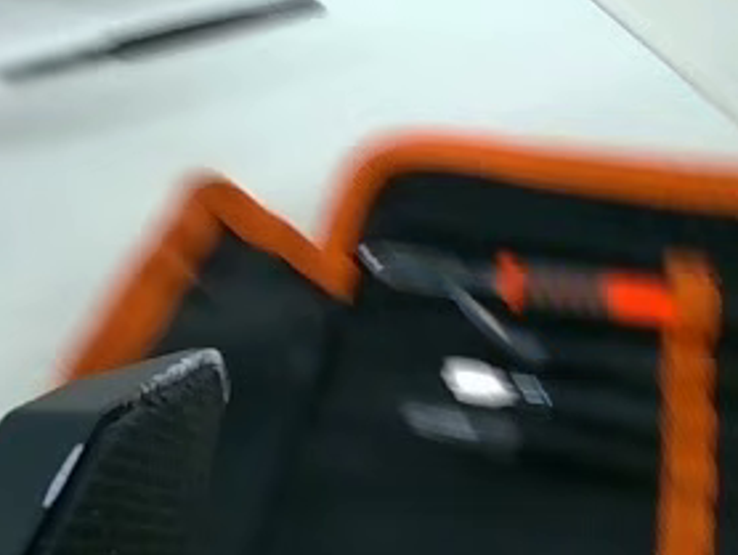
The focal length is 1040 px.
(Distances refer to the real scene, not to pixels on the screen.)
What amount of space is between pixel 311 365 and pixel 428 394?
2.8 cm

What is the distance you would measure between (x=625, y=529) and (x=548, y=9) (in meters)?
0.227

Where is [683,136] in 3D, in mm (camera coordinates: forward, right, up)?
(324, 100, 45)

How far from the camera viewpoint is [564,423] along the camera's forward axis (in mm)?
233

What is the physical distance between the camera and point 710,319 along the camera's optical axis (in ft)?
0.796

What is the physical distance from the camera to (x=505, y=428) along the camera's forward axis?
9.15 inches

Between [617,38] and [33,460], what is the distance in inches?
12.97

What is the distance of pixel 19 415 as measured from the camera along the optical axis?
0.077 metres

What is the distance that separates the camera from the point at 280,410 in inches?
9.31

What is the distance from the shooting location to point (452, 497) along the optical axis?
0.725ft

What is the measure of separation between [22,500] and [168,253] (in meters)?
0.177

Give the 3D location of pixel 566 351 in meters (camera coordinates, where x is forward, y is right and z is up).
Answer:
(0.244, 0.047, -0.018)

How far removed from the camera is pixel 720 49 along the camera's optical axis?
36.2 cm

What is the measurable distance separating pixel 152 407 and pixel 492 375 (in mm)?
164

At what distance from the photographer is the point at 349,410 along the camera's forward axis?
0.238 meters

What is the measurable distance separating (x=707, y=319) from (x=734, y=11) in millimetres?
185

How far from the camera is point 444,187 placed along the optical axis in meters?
0.269

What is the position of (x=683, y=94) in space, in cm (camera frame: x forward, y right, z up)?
(34.1, 10.5, 6.1)
